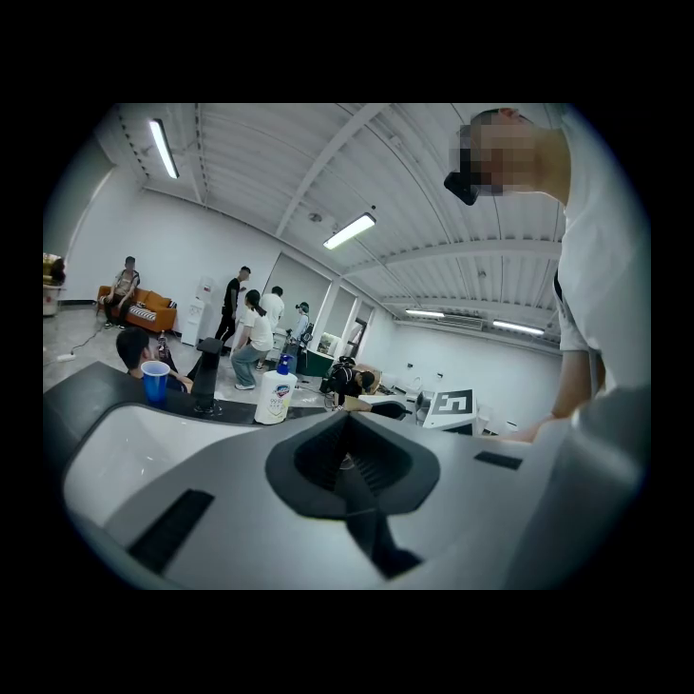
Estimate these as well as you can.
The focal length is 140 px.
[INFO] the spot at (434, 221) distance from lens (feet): 4
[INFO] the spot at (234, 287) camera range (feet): 7
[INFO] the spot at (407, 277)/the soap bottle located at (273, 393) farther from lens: spot at (407, 277)
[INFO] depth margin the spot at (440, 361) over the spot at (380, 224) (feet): 6
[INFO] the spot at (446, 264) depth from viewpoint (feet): 7
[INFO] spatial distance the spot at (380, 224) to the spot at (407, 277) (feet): 5
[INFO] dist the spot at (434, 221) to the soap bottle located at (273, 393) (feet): 8
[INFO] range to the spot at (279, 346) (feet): 9
